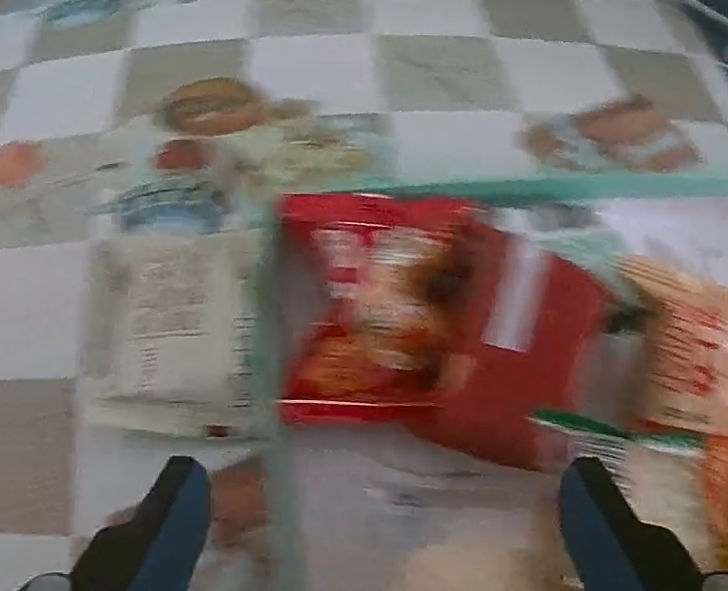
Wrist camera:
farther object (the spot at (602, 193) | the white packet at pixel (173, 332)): the spot at (602, 193)
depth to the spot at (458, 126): 28.3 cm
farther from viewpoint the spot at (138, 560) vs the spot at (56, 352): the spot at (56, 352)
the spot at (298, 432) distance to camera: 21.0 cm
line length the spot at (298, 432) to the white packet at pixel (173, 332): 5.6 cm
